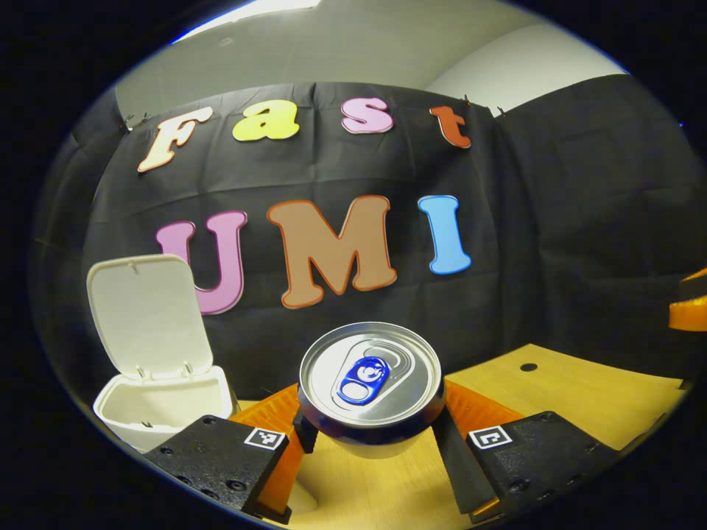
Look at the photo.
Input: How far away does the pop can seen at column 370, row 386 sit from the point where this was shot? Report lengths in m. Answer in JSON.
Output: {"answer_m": 0.081}
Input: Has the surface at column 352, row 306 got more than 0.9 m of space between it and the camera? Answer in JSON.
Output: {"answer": false}
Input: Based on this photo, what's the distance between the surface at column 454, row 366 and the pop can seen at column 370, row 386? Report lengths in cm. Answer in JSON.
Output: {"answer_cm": 70.5}
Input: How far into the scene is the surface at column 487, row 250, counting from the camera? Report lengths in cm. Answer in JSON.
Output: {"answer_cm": 62.1}
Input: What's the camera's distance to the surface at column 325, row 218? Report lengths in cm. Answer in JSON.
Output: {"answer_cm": 59.4}
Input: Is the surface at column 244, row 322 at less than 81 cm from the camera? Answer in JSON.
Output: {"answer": true}
